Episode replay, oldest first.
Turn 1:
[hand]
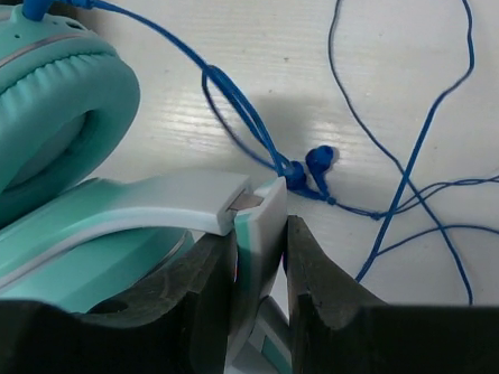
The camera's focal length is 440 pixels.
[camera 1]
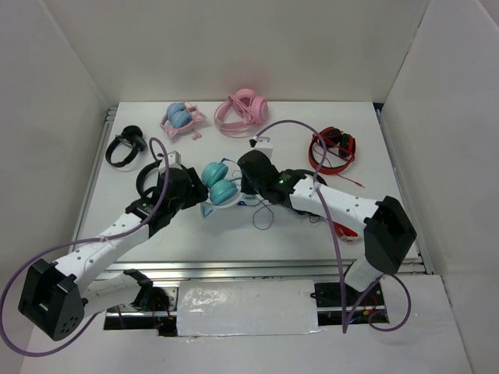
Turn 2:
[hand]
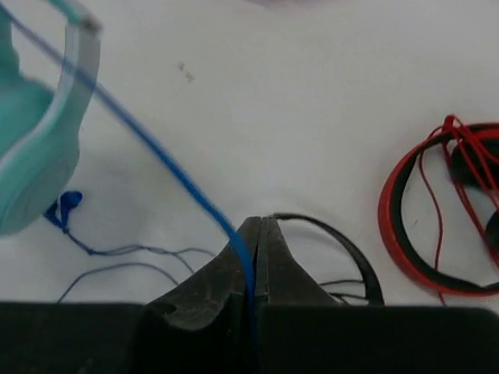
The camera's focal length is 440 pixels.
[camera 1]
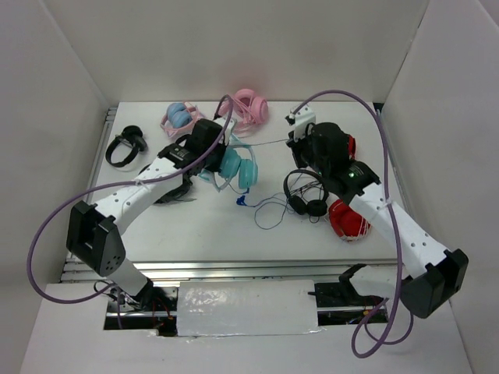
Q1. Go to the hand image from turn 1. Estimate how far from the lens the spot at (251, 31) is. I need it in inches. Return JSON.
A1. {"value_in": 11.5}

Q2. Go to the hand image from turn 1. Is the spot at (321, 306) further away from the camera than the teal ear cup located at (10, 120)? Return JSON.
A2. {"value": false}

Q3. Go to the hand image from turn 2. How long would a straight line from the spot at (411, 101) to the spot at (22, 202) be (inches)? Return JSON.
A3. {"value_in": 15.9}

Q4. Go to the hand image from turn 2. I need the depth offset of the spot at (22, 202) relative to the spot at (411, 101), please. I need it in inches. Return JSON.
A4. {"value_in": -10.3}

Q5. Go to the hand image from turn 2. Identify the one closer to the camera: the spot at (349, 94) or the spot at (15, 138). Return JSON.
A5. {"value": "spot at (15, 138)"}

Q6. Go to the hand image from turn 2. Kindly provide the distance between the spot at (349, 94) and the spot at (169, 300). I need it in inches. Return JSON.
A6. {"value_in": 16.7}

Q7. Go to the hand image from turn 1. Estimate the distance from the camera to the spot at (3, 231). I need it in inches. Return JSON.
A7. {"value_in": 5.6}

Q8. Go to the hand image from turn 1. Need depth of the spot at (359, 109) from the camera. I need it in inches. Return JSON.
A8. {"value_in": 10.7}

